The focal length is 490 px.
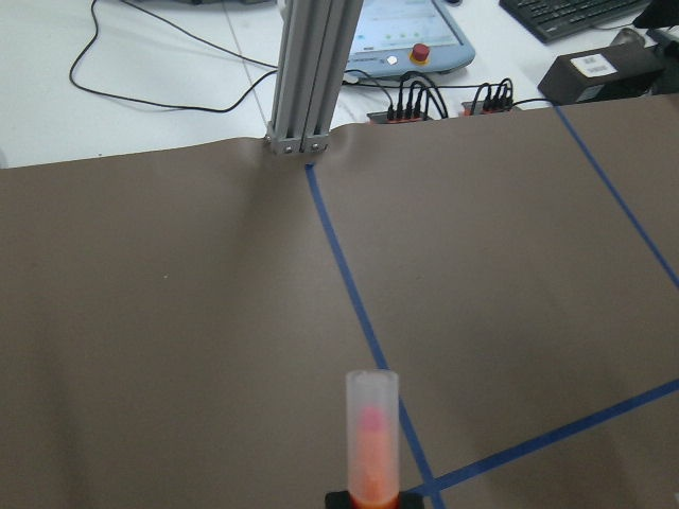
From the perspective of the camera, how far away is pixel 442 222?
1.922ft

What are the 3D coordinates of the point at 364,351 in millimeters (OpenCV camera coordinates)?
(26, 99, 512)

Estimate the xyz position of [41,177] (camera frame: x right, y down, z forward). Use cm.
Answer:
(-31.0, -8.2, 51.2)

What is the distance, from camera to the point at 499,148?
65.7 centimetres

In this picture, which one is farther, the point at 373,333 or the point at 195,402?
the point at 373,333

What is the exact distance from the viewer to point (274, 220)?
0.561 metres

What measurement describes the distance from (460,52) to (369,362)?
60.6cm

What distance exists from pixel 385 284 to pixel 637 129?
0.478 m

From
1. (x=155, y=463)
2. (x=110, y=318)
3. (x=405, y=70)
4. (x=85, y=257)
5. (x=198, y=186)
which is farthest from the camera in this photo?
(x=405, y=70)

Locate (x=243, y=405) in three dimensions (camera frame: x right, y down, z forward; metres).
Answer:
(-0.087, 0.136, 0.448)

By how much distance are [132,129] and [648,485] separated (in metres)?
0.763

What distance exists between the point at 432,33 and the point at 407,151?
35.9cm

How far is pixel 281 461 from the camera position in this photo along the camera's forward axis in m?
0.420

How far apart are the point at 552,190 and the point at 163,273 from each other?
1.589 feet

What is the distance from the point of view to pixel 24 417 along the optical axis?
0.378 meters

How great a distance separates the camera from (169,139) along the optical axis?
0.721 metres

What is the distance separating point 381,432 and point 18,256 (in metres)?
0.460

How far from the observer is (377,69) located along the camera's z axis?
78.7 cm

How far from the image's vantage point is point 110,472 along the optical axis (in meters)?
0.370

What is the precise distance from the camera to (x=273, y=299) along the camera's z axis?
1.735 ft

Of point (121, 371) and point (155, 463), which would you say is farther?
point (121, 371)

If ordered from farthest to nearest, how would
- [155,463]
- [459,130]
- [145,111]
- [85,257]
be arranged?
1. [145,111]
2. [459,130]
3. [85,257]
4. [155,463]

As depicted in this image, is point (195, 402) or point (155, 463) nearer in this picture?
point (155, 463)
